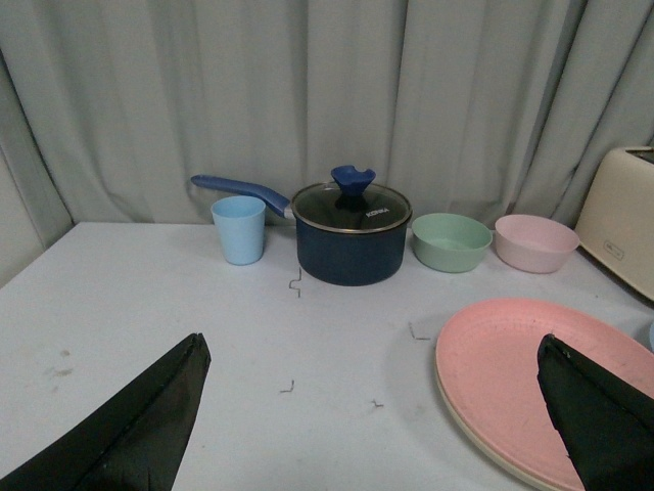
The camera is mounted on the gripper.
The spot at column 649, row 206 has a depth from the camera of 527 mm.
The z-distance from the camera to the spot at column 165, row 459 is 81 mm.
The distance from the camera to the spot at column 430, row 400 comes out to 398 mm.
